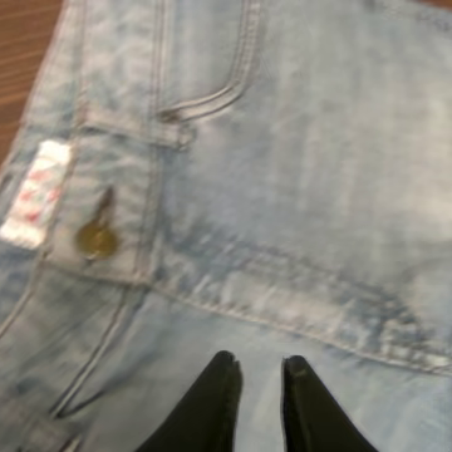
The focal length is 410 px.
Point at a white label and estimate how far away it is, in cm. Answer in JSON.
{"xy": [34, 190], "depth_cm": 18.8}
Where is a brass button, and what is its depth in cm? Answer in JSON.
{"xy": [94, 239], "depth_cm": 19.0}
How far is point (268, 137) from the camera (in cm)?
22.7
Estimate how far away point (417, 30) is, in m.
0.279
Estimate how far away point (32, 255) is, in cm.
18.1
